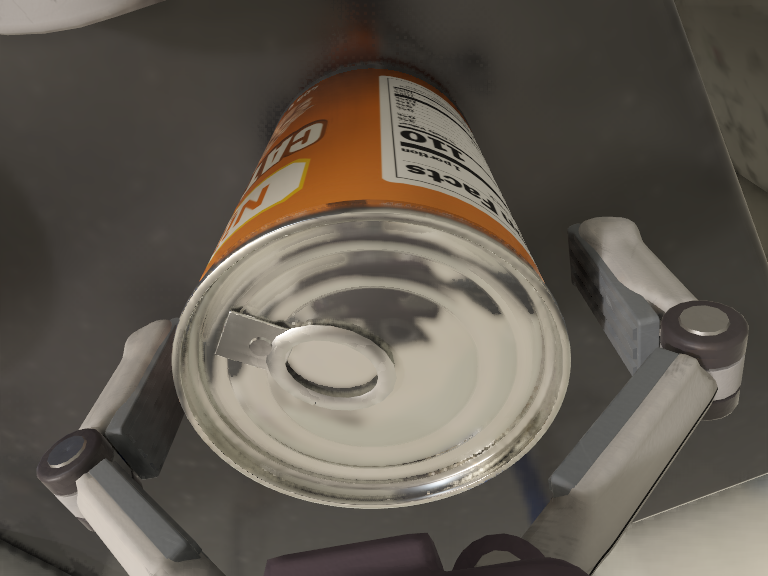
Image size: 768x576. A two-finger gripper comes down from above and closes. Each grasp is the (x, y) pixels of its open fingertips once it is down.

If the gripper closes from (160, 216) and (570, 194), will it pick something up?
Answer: Yes

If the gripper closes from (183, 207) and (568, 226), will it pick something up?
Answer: Yes

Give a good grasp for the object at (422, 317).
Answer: [[185, 295], [562, 294]]

